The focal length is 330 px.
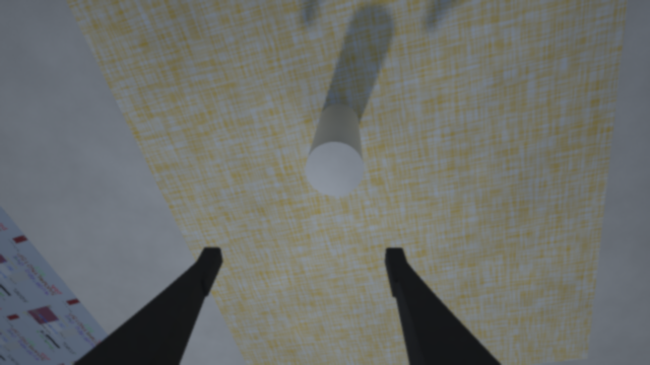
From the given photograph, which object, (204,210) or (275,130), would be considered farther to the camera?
(204,210)

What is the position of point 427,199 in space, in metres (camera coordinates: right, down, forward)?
(0.076, 0.013, 0.247)

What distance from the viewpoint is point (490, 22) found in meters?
0.20

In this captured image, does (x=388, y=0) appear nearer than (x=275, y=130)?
Yes

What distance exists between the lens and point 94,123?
9.49 inches

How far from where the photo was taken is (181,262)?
0.29m

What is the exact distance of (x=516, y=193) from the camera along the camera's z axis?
24.1 cm

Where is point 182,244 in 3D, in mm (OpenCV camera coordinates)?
(-122, 53, 283)

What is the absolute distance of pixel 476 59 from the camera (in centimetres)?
20.5

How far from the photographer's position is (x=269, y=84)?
0.22m

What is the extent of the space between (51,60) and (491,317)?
0.40 m

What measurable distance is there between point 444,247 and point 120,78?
0.27 meters

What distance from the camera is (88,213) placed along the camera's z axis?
27.5cm

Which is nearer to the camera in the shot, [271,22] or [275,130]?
[271,22]

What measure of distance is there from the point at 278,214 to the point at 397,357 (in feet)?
0.62

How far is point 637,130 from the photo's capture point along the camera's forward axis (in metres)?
0.22

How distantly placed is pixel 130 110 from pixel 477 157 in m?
0.25

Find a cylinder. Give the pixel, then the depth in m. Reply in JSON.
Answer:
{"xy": [335, 152], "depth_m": 0.148}
